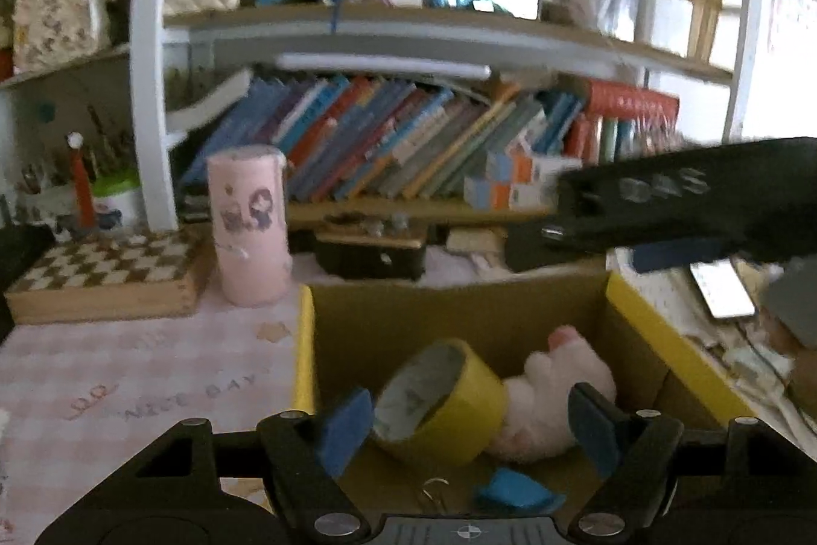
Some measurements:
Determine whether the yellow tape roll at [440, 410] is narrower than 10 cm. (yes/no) Yes.
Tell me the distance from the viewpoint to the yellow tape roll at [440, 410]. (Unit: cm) 26.0 cm.
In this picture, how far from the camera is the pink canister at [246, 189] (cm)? 40.7 cm.
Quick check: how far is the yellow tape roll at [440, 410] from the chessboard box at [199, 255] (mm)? 388 mm.
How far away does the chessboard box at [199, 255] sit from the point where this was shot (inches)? 18.5 in.
